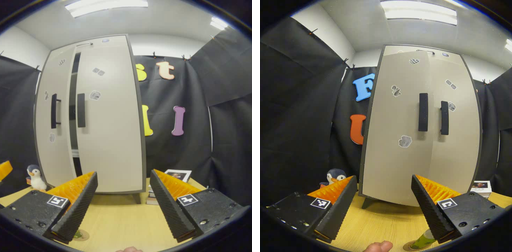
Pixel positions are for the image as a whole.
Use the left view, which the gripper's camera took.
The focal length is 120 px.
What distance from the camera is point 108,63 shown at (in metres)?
0.420

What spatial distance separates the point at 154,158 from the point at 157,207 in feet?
1.862

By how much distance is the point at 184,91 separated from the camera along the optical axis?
2.991 feet

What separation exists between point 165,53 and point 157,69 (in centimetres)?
41.7

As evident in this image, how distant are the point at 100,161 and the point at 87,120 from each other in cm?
18.0

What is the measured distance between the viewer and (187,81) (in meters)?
0.927

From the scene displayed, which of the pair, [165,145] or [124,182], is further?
[165,145]

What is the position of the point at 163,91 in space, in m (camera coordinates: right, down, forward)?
(0.331, -0.345, 0.908)

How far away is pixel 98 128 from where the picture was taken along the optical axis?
397 millimetres

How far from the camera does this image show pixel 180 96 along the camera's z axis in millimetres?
903

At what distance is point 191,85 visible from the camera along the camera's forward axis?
907mm

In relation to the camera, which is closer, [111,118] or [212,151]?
[111,118]

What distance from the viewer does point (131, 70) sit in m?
0.421

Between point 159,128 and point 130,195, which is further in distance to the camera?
point 159,128

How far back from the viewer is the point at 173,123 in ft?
2.961

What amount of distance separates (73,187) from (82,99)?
0.378 meters

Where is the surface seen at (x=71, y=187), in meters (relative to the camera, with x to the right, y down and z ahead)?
(-0.057, 0.074, 0.092)
